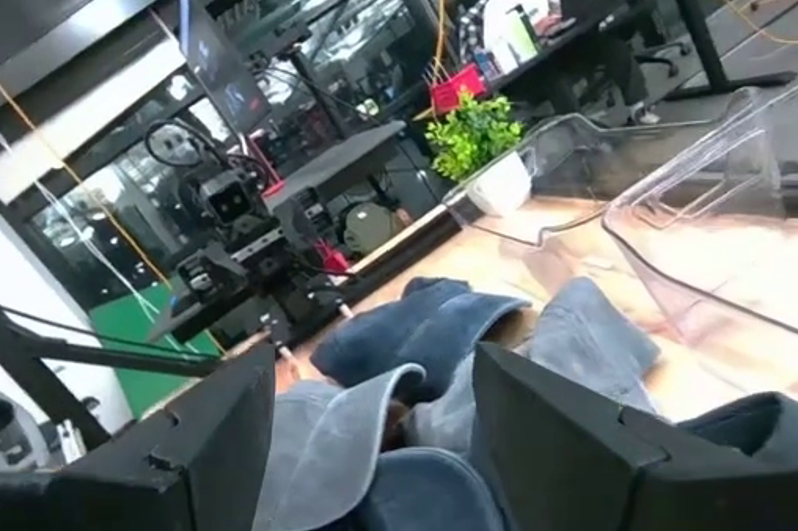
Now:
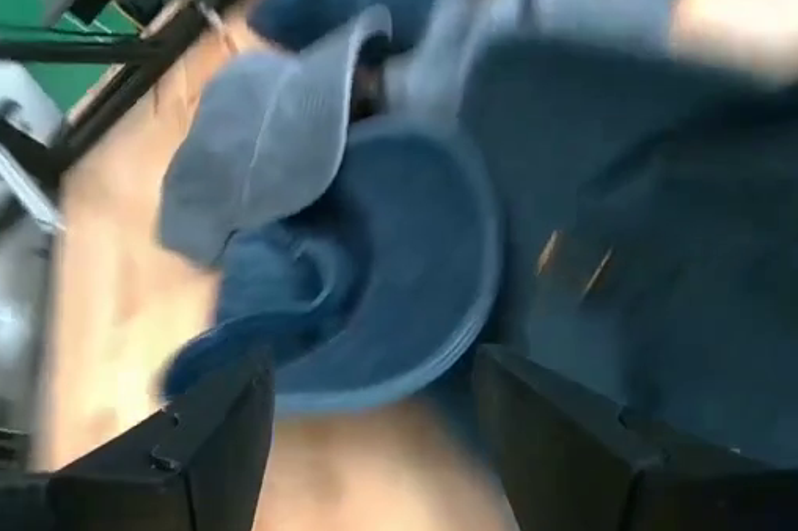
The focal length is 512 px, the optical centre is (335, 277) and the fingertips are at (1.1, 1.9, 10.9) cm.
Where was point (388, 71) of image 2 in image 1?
[418, 412]
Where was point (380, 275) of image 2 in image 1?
out of view
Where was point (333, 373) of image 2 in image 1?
out of view
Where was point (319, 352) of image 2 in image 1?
out of view
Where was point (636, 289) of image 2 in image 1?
out of view
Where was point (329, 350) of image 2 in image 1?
out of view
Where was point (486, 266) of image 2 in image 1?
out of view
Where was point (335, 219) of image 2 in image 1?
out of view
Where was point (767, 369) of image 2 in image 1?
out of view
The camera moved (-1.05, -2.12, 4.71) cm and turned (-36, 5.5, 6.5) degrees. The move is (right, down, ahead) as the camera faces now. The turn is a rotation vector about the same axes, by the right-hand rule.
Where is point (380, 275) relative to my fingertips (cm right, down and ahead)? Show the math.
Same point in image 1: out of view, so can't triangulate
Estimated depth ~ 26.5 cm
Right of the camera = (x - centre x) * depth / focal length = (380 - 335) * 26.5 / 512 = 2.3 cm
Down from the camera = (y - centre y) * depth / focal length = (275 - 277) * 26.5 / 512 = -0.1 cm
Offset = (right, down, depth) - fingertips = (2.3, -0.1, 26.5) - (1.1, 1.9, 10.9) = (1.2, -2.0, 15.6) cm
Between the fingers? no
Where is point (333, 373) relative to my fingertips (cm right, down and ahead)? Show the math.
Same point in image 1: out of view, so can't triangulate
Estimated depth ~ 22.4 cm
Right of the camera = (x - centre x) * depth / focal length = (333 - 335) * 22.4 / 512 = -0.1 cm
Down from the camera = (y - centre y) * depth / focal length = (373 - 277) * 22.4 / 512 = 4.2 cm
Offset = (right, down, depth) - fingertips = (-0.1, 4.2, 22.4) - (1.1, 1.9, 10.9) = (-1.2, 2.3, 11.5) cm
Between the fingers? no
